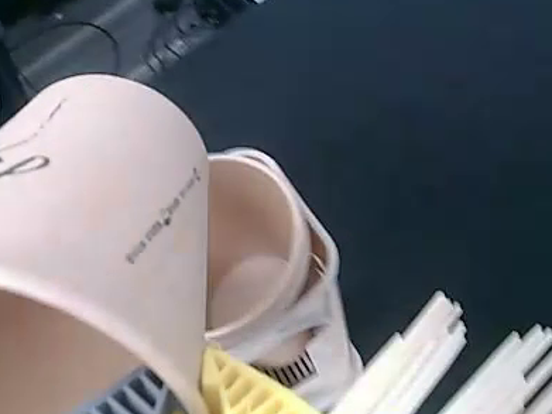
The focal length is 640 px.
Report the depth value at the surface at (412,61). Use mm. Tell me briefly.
I'd estimate 481 millimeters.
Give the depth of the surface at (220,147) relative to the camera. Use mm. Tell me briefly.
It's roughly 477 millimeters from the lens.
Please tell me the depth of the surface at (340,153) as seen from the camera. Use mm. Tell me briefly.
About 454 millimeters from the camera.
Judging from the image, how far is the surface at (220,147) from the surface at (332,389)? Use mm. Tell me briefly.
Roughly 203 millimeters in a straight line.
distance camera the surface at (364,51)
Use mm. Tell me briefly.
Roughly 495 millimeters from the viewpoint.
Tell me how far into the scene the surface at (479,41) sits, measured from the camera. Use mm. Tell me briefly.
Around 478 millimeters.
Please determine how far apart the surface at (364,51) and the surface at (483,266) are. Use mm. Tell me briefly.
approx 191 millimeters
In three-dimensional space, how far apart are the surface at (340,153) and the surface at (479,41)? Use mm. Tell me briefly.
Around 129 millimeters.
